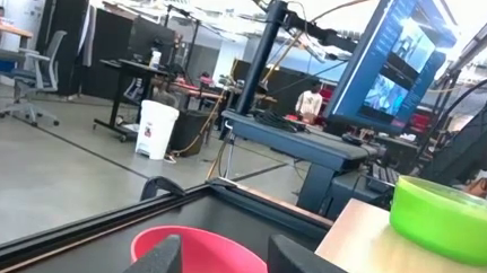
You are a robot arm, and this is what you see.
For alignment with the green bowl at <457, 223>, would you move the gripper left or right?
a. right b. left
a. right
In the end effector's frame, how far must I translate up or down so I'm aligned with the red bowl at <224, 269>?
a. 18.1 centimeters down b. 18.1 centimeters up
a. 18.1 centimeters down
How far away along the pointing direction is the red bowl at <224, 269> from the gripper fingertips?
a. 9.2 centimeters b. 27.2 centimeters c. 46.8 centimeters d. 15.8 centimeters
b. 27.2 centimeters
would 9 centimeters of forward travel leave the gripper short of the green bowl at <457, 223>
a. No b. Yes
b. Yes
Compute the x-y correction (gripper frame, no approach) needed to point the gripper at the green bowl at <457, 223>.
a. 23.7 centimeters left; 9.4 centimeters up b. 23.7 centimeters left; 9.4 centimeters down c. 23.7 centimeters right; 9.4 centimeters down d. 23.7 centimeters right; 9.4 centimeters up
c. 23.7 centimeters right; 9.4 centimeters down
